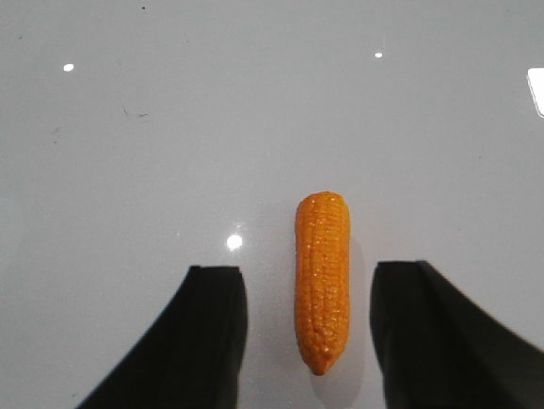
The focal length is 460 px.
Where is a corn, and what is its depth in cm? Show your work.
Position in the image: (323, 213)
Opposite edges: (322, 192), (322, 374)
Apparent size = 374 - 192 = 182 px
Real size ~ 13.5 cm
Distance from the camera = focal length * real size / apparent size = 460 * 13.5 / 182 = 34.1 cm
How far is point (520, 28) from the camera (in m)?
0.55
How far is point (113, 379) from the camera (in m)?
0.08
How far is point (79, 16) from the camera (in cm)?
64.6
